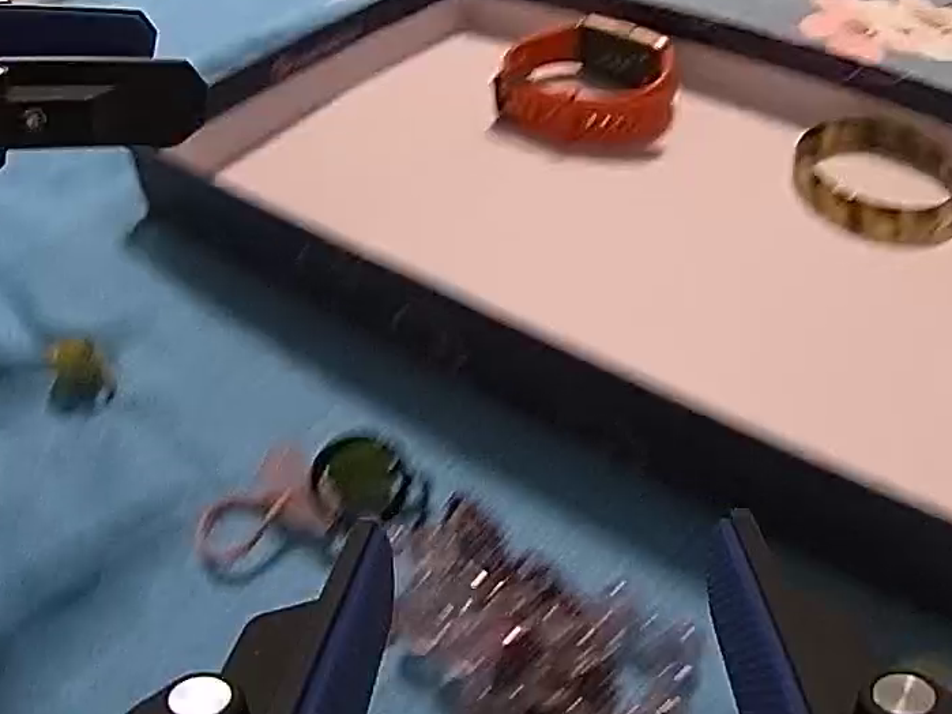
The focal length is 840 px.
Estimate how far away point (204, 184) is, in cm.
23.0
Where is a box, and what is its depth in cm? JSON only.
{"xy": [917, 414], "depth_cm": 19.8}
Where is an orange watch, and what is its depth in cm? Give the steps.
Pixel: (621, 57)
Edge pixels: (498, 74), (677, 84)
Size in the image = sqrt((677 - 498)**2 + (84 - 74)**2) = 179 px
Physical size ~ 6.5 cm
Distance = focal length * physical size / size in the image = 840 * 6.5 / 179 = 30.5 cm
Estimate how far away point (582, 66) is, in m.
0.327
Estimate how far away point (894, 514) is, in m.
0.145
